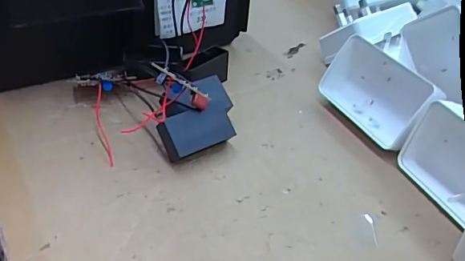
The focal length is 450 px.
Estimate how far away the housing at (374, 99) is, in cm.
35.2
